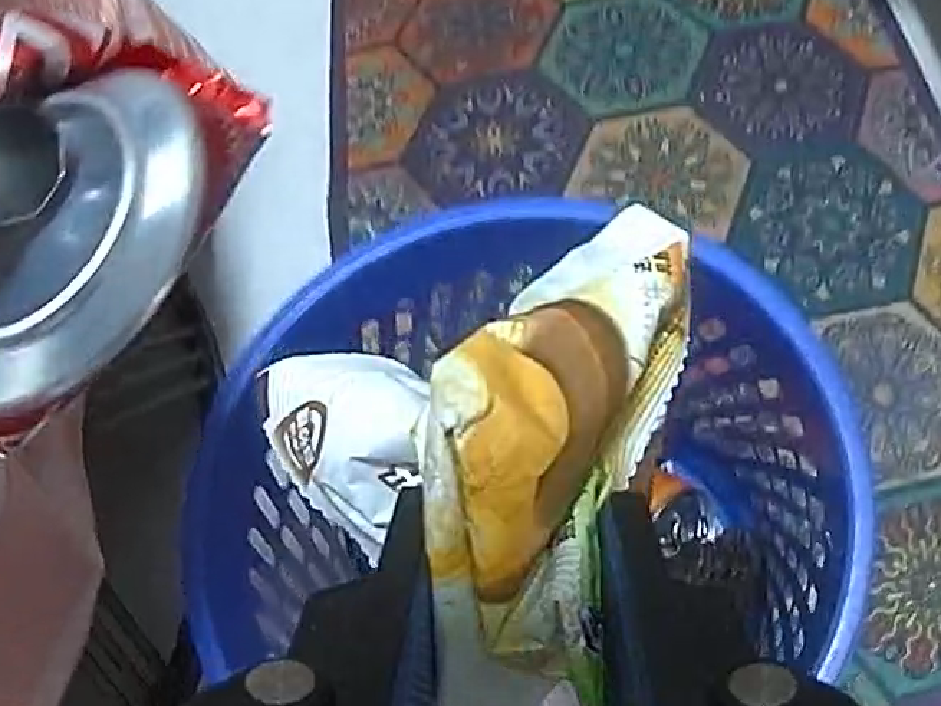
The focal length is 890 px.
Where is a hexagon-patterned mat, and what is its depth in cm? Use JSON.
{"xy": [678, 35], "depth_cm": 70.3}
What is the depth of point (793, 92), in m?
0.659
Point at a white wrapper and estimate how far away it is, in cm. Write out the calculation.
Position in the image: (348, 437)
Edges: (329, 521), (348, 352)
Size in the image = √((348 − 329)² + (521 − 352)²) = 170 px
Actual size ≈ 3.0 cm
Depth = focal length × actual size ÷ size in the image = 890 × 3.0 ÷ 170 = 15.7 cm
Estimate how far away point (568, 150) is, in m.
0.671
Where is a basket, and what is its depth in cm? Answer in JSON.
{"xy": [262, 524], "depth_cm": 35.9}
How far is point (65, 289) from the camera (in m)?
0.118
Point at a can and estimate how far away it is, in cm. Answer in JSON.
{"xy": [46, 250], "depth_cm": 11.9}
